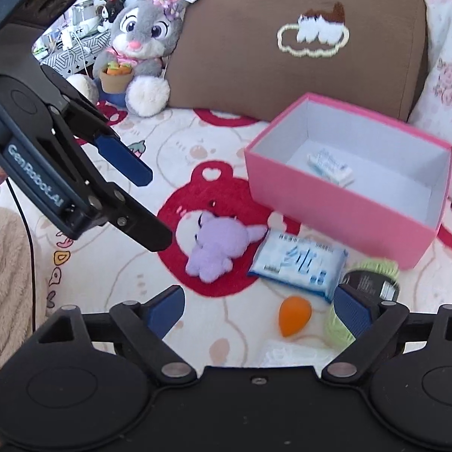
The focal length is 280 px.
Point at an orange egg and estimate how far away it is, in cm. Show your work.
Position in the image: (295, 314)
Edge pixels: (293, 336), (296, 295)
Apparent size = √((296 - 293)² + (336 - 295)²) = 41 px
True size ≈ 5.1 cm
Distance from the camera = focal length · true size / apparent size = 280 · 5.1 / 41 = 34.8 cm
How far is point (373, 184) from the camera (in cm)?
47.5
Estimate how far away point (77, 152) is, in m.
0.106
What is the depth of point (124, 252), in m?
0.420
